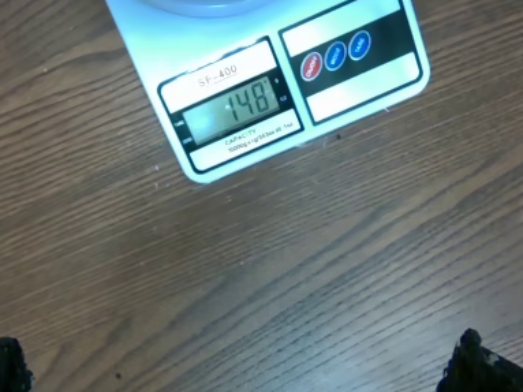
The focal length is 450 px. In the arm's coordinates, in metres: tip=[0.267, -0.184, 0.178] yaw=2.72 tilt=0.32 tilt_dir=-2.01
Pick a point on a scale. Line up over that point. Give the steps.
Scale: at (275, 47)
Where the gripper would land: (242, 220)
Gap right in the picture ~ 0.017 m
Gap up in the picture ~ 0.101 m
Picture right, in the arm's axes = (cos(yaw), sin(yaw)) = (cos(2.72), sin(2.72)) = (-0.912, 0.409)
Picture up, in the arm's axes = (-sin(yaw), cos(yaw)) = (-0.409, -0.912)
Move = gap right * picture right + gap up * picture up = 0.017 * (-0.912, 0.409) + 0.101 * (-0.409, -0.912) = (-0.057, -0.085) m
Goal = tip + move = (0.267, -0.184) + (-0.057, -0.085) = (0.210, -0.269) m
Length of the move = sqrt((-0.057)**2 + (-0.085)**2) = 0.102 m
Lined up before moving (within 0.02 m)? 0.102 >= 0.02, so no
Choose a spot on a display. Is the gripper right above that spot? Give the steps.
Display: at (247, 103)
Where the gripper would land: (242, 220)
Gap right in the picture ~ 0.003 m
Gap up in the picture ~ 0.070 m
Picture right, in the arm's axes = (cos(yaw), sin(yaw)) = (cos(2.72), sin(2.72)) = (-0.912, 0.409)
Picture up, in the arm's axes = (-sin(yaw), cos(yaw)) = (-0.409, -0.912)
Move = gap right * picture right + gap up * picture up = 0.003 * (-0.912, 0.409) + 0.070 * (-0.409, -0.912) = (-0.031, -0.063) m
Goal = tip + move = (0.267, -0.184) + (-0.031, -0.063) = (0.236, -0.247) m
Length of the move = sqrt((-0.031)**2 + (-0.063)**2) = 0.070 m
Lined up (within 0.02 m)? 0.070 >= 0.02, so no
